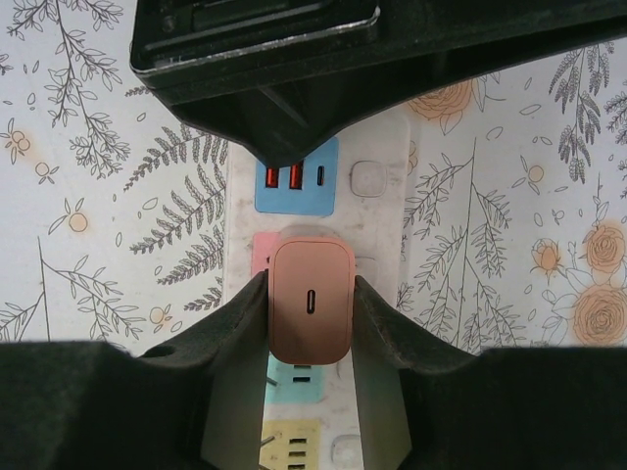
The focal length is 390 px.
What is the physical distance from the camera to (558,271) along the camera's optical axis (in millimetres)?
221

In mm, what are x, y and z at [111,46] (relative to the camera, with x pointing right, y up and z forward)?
(-93, 85, 173)

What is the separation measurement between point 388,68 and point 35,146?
0.533 feet

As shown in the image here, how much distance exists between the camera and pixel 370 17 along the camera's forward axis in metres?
0.067

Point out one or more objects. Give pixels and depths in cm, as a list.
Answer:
- pink plug (312,300): 12.5 cm

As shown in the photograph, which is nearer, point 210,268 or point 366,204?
point 366,204

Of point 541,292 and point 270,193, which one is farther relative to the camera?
point 541,292

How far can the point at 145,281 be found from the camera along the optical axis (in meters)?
0.185

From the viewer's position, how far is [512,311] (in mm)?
219

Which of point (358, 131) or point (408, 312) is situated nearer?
point (358, 131)

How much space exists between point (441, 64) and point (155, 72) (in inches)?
2.46

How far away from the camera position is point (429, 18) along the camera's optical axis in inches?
2.68

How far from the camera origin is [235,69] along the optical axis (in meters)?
0.075

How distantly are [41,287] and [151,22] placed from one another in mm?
154

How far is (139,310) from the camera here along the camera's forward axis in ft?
0.610

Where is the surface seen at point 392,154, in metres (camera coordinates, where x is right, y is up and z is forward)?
(0.033, 0.034, 0.167)

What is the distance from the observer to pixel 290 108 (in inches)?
4.32

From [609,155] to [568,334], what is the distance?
4.21 inches
